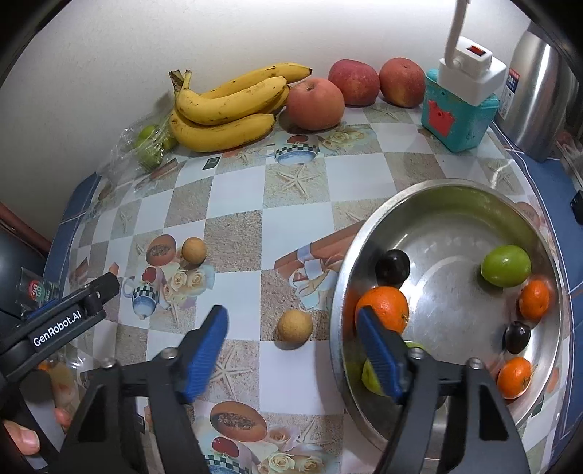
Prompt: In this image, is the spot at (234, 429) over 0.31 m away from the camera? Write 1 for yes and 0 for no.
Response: 0

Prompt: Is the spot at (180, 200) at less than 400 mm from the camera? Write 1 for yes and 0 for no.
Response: 1

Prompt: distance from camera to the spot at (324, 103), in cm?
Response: Roughly 21.0 cm from the viewpoint.

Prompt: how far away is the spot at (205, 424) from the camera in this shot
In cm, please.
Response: Estimated at 14.7 cm.

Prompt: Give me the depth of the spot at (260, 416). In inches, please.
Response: I'd estimate 5.7 in.

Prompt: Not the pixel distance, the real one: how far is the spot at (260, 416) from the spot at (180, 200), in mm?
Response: My estimate is 254 mm.

